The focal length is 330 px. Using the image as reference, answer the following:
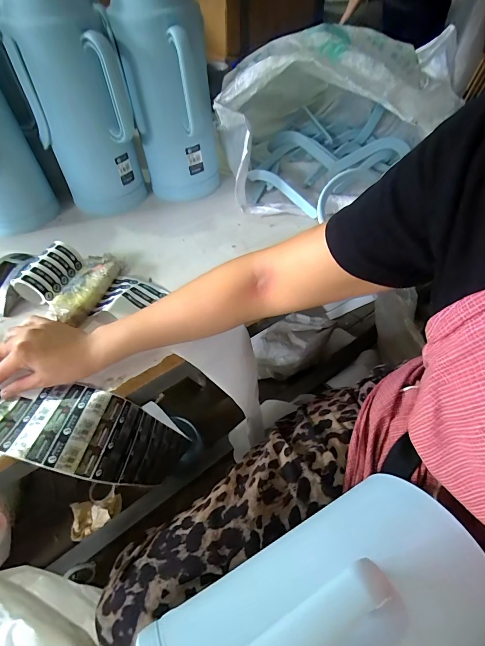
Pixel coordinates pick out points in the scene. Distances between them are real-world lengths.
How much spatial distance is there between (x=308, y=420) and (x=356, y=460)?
0.283 ft

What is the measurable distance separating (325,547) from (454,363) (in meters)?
0.21

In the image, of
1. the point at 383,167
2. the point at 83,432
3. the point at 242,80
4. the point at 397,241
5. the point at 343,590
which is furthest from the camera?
the point at 383,167

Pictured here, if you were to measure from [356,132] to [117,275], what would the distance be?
653 mm

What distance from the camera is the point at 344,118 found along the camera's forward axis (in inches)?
31.36

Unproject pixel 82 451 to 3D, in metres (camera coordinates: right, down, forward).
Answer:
(-0.192, 0.155, 0.392)

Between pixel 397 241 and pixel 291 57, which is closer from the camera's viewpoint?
pixel 397 241

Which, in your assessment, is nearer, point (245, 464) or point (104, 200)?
point (245, 464)

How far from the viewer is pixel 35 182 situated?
0.65 meters

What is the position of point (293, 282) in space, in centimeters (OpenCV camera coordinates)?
(5.3, -4.2, 33.8)

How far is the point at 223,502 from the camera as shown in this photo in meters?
0.38

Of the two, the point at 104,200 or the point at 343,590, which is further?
the point at 104,200

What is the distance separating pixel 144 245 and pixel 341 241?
1.370 feet

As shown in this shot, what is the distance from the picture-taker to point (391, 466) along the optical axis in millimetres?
382

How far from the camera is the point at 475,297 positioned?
21.8cm

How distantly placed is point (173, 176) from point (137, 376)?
0.44 metres

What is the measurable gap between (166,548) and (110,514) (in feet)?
1.58

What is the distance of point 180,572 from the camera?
0.32 meters

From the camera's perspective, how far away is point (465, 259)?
8.62 inches

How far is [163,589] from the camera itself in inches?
12.26

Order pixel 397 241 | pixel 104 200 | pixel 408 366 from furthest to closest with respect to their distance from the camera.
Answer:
pixel 104 200 > pixel 408 366 > pixel 397 241

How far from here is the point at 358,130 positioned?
785mm

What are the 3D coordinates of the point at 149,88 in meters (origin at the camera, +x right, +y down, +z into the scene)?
(-0.173, -0.436, 0.608)
